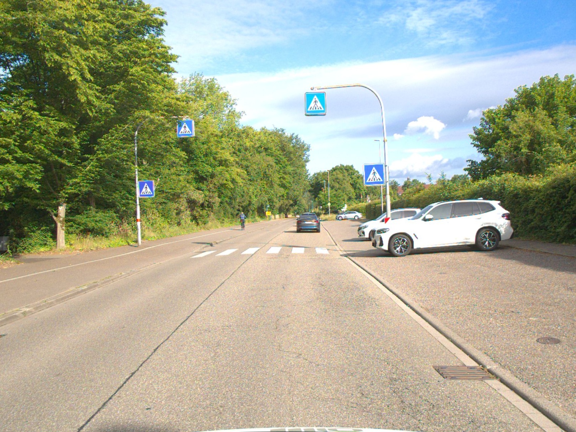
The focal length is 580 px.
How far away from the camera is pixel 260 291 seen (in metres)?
11.9

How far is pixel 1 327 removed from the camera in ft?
30.7

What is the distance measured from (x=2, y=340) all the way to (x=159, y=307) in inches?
106

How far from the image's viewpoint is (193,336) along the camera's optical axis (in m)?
7.71

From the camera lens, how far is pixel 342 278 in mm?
14410

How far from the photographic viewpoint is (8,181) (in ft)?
61.5

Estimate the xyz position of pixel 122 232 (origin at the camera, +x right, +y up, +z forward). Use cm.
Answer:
(-963, -93, 3371)

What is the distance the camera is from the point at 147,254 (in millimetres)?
26110

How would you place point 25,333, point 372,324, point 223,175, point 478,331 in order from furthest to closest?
point 223,175 → point 25,333 → point 372,324 → point 478,331

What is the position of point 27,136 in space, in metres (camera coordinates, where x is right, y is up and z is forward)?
(-9.72, 2.84, 21.62)

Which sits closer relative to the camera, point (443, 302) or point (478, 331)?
point (478, 331)

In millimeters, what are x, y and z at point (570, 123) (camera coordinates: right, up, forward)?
(18928, 5894, 38955)

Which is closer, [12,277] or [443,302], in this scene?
[443,302]

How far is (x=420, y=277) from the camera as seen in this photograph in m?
13.5

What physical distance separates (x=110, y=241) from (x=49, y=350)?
2329 cm

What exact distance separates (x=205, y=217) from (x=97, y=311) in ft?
152

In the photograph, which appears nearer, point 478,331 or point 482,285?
point 478,331

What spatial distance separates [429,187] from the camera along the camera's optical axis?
42.4m

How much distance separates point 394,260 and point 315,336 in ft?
37.4

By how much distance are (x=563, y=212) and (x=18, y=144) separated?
1834cm

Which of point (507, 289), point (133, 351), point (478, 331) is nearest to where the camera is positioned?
point (133, 351)

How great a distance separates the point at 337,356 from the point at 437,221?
13659mm

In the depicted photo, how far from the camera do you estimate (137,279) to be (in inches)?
630
